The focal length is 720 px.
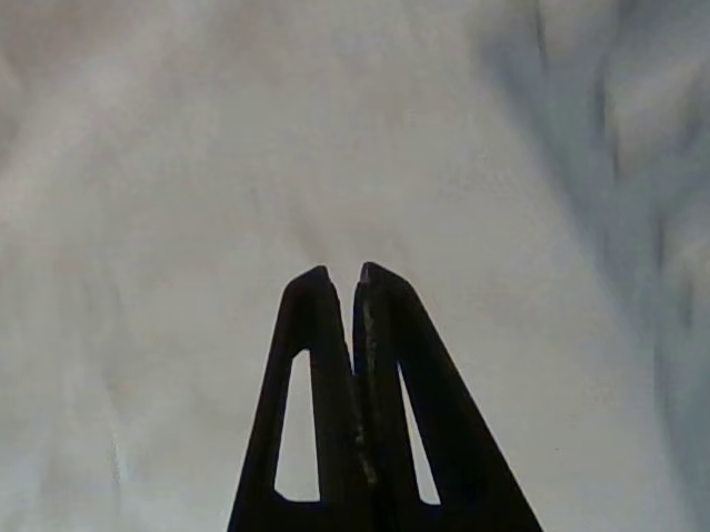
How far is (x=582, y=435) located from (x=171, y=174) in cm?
68.5

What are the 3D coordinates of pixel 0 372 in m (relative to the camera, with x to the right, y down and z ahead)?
(-0.578, 0.173, 1.108)

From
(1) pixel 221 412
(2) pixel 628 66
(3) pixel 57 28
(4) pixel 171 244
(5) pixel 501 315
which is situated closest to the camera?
(2) pixel 628 66

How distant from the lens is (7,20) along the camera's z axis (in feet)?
4.217

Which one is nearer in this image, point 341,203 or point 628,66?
point 628,66

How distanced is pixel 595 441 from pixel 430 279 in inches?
8.47

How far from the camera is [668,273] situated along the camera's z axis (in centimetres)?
44.7

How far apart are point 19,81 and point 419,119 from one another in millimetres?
778

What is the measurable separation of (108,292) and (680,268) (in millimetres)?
792

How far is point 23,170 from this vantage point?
1.169 metres

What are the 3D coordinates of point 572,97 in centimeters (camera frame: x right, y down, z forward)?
(15.6, -12.2, 54.4)

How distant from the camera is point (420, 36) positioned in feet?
2.653

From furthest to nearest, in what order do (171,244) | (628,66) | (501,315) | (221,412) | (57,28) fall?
(57,28) > (171,244) > (221,412) > (501,315) > (628,66)

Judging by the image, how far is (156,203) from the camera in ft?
3.321

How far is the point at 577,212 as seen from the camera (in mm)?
622

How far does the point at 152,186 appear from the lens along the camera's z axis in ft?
3.378

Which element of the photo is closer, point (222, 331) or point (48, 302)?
point (222, 331)

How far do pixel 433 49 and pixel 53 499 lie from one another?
73.9 cm

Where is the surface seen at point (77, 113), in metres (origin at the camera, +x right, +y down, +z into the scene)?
(-0.438, -0.237, 1.106)

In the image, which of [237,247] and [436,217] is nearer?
[436,217]

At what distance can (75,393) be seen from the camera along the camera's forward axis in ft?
3.172

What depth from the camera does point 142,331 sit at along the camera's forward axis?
3.039ft

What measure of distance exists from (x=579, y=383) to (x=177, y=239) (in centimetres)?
58.0
